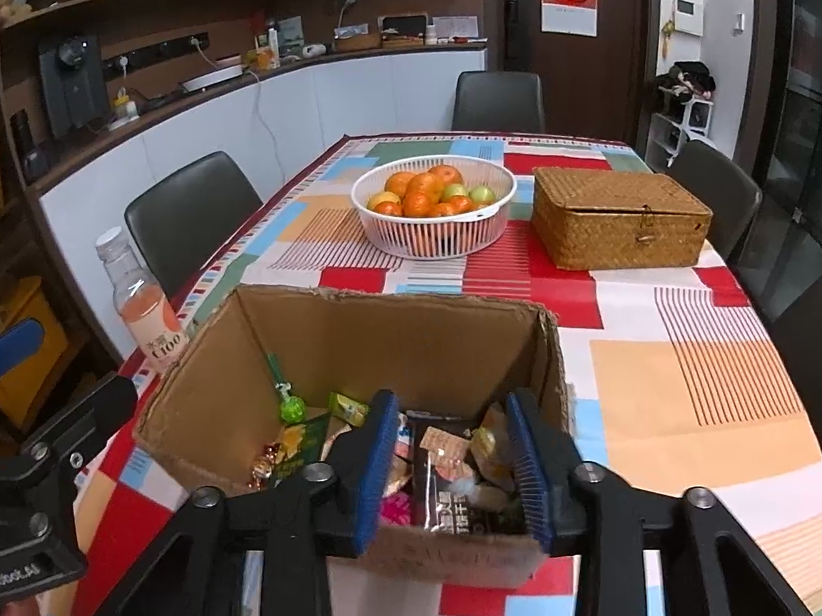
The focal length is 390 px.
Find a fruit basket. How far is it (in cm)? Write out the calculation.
Position in the image: (455, 236)
Opposite edges: (358, 212), (510, 202)
Size in pixels = sqrt((510 - 358)^2 + (212 - 202)^2) = 152 px
True size: about 21.0 cm
Depth = focal length * true size / size in pixels = 390 * 21.0 / 152 = 53.9 cm
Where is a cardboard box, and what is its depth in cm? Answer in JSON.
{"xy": [448, 354], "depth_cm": 26.7}
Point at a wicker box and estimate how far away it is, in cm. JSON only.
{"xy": [594, 219], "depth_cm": 46.3}
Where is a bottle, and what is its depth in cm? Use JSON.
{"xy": [142, 306], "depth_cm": 30.8}
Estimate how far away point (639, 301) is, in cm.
45.6
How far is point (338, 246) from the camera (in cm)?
58.2
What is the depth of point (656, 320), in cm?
42.7
